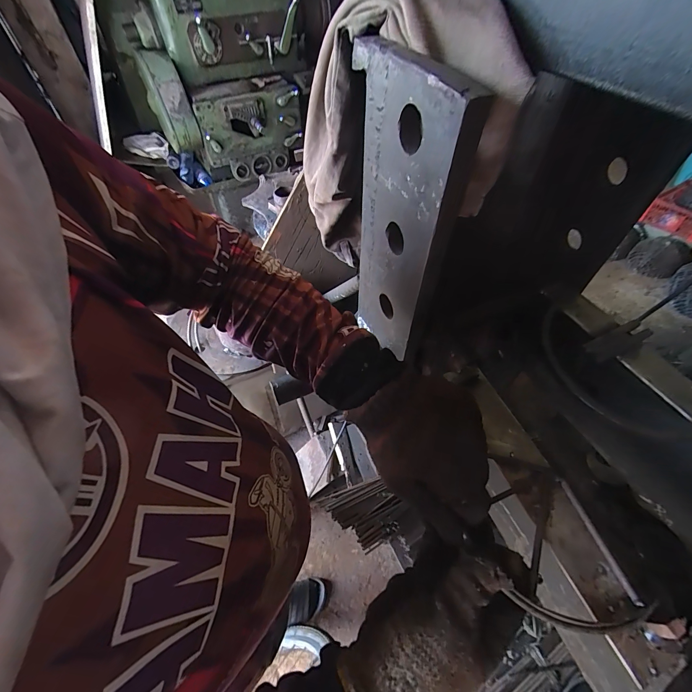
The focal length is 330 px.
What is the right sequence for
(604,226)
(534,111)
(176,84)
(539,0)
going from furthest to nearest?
(176,84) → (604,226) → (534,111) → (539,0)

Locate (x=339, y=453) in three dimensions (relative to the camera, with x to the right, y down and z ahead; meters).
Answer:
(-0.019, 0.336, 1.034)

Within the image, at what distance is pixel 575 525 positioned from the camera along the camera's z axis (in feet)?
0.974

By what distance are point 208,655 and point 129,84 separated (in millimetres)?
2302

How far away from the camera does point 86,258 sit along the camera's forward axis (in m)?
0.184

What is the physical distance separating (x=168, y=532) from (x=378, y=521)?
26.56 inches

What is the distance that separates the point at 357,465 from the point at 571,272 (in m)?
0.796

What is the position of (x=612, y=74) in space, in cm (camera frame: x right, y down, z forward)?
(15.5, -15.7, 19.2)

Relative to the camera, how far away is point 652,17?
6.72 inches

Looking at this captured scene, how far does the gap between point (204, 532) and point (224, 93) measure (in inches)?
75.64

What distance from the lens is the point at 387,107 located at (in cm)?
25.8

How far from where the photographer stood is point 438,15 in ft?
0.735

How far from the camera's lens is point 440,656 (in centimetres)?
21.6

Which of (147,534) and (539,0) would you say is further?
(539,0)

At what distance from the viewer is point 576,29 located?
0.660ft

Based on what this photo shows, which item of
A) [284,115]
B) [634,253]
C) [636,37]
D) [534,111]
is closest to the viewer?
[636,37]

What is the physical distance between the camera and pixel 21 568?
0.314 feet

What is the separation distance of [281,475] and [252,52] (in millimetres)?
1966

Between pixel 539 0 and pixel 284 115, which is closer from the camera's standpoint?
pixel 539 0

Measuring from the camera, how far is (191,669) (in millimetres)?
201

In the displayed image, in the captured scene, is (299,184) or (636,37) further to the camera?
(299,184)

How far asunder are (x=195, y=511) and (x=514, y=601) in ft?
0.784

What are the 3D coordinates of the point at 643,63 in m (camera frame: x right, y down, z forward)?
(0.161, -0.153, 0.179)
